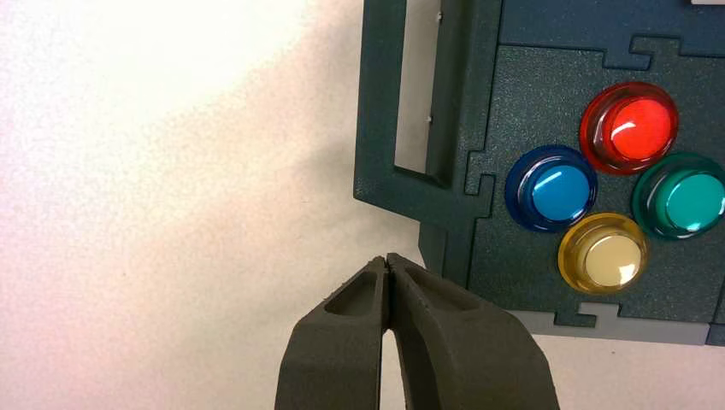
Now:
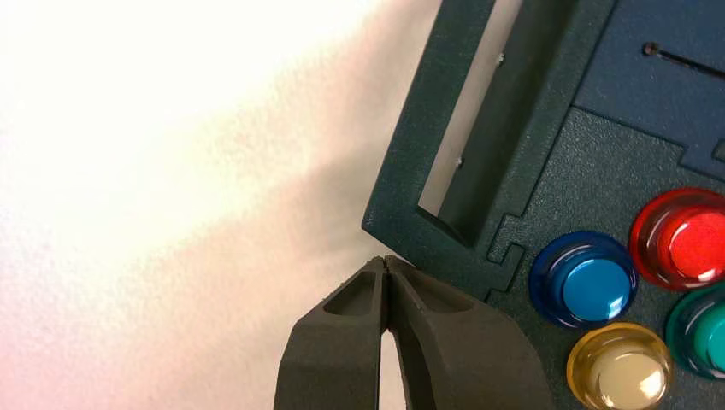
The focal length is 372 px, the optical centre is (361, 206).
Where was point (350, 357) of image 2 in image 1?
on the gripper
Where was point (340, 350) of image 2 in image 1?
on the gripper
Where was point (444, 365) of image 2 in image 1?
on the gripper
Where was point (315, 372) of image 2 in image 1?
on the gripper
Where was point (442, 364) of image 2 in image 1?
on the gripper
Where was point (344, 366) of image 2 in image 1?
on the gripper
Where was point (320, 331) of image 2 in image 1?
on the gripper
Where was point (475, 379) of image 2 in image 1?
on the gripper
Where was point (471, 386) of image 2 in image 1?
on the gripper
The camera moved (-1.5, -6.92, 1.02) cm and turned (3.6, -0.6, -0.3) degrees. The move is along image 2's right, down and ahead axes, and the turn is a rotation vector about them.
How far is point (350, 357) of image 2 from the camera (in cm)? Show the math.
In image 1: it moves with the camera, so can't triangulate
Estimated depth: about 7.2 cm
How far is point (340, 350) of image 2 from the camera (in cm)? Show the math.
In image 1: it moves with the camera, so can't triangulate
Estimated depth: about 7.3 cm
